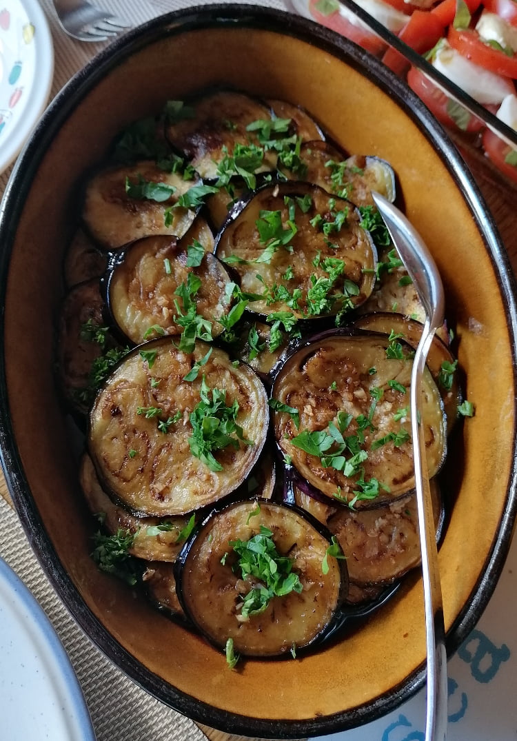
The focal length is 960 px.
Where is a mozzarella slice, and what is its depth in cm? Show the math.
Location: (471, 76)
Edges: (436, 54), (504, 97)
Span in the image = √((504 − 436)² + (97 − 54)²) = 80 px
True span ≈ 3.6 cm
Depth = focal length × true span / span in the image = 960 × 3.6 / 80 = 43.2 cm
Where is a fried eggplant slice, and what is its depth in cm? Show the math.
Location: (176, 428)
Edges: (102, 483), (251, 371)
Span in the image = √((251 − 102)² + (483 − 371)²) = 186 px
True span ≈ 7.3 cm
Depth = focal length × true span / span in the image = 960 × 7.3 / 186 = 37.7 cm
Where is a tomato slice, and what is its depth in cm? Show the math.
Location: (442, 104)
Edges: (407, 74), (475, 131)
Span in the image = √((475 − 407)² + (131 − 74)²) = 89 px
True span ≈ 4.0 cm
Depth = focal length × true span / span in the image = 960 × 4.0 / 89 = 43.1 cm
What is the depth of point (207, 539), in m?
0.363
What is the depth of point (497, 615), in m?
0.409
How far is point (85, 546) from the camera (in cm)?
37.0
